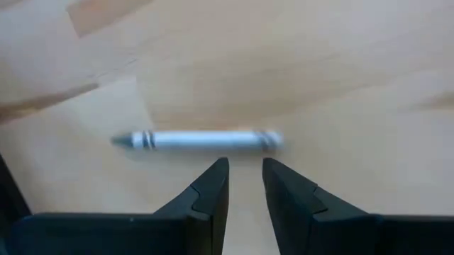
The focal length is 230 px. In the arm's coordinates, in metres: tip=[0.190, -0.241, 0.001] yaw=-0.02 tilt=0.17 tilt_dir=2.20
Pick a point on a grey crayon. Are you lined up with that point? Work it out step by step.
Grey crayon: at (198, 139)
Going straight down, the gripper lands at: (250, 159)
Offset right in the image ≈ -0.027 m
Offset up in the image ≈ 0.010 m
Image right, in the arm's axes = (cos(yaw), sin(yaw)) = (cos(-0.02), sin(-0.02)) = (1.000, -0.020)
Image up, in the arm's axes = (-sin(yaw), cos(yaw)) = (0.020, 1.000)
Move = offset right · image right + offset up · image up = -0.027 · (1.000, -0.020) + 0.010 · (0.020, 1.000) = (-0.027, 0.011) m
Goal = tip + move = (0.190, -0.241) + (-0.027, 0.011) = (0.163, -0.230) m
Length of the move = √((-0.027)² + 0.011²) = 0.029 m
Lined up (within 0.02 m)? 0.029 ≥ 0.02, so no
